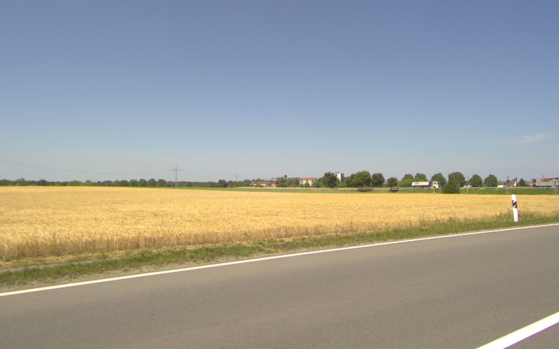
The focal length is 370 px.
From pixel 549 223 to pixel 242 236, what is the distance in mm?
10779

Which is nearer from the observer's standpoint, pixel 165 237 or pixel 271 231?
pixel 165 237

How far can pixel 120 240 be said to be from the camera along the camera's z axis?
41.6ft

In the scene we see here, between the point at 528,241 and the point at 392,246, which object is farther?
the point at 528,241

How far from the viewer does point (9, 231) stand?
1119 cm

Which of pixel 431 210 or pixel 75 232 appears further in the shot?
pixel 431 210

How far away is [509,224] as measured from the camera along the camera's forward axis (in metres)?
11.6

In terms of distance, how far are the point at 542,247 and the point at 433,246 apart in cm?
234

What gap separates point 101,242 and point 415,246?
10125mm

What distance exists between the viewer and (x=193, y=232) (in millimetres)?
14341

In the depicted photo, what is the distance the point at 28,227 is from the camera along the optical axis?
468 inches

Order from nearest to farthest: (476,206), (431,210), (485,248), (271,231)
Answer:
1. (485,248)
2. (271,231)
3. (431,210)
4. (476,206)

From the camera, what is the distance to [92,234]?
12.0 m

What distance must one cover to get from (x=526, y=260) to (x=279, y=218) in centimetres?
1129

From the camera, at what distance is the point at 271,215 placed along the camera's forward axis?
721 inches

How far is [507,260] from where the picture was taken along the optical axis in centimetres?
661

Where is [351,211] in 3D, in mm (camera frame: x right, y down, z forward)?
(4205, 2091, 21726)

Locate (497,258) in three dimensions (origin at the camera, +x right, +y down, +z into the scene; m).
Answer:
(3.95, 1.46, 6.85)

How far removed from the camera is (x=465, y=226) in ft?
36.8

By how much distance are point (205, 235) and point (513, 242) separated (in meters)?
10.1

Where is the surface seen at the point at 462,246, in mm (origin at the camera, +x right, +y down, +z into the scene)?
(3871, 1463, 7969)

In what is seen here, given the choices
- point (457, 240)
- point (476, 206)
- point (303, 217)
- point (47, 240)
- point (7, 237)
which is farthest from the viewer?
point (476, 206)

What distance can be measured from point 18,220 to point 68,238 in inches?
195
